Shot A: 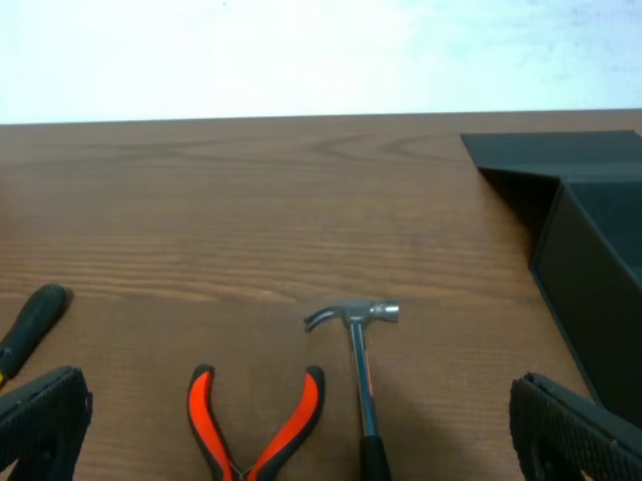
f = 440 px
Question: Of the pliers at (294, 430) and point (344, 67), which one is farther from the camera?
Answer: Point (344, 67) is the farther one.

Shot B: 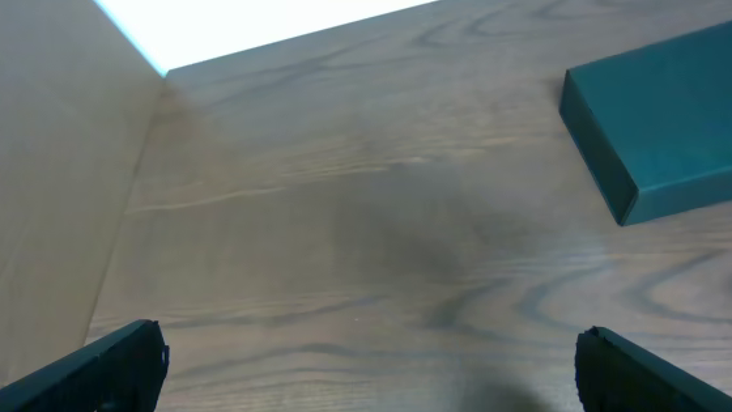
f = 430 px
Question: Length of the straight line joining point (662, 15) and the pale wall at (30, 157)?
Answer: About 35.6 in.

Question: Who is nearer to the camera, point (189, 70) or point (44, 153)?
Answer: That's point (44, 153).

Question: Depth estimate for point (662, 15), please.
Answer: Close to 23.6 in.

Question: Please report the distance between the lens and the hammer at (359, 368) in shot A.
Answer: It's 10.8 in away.

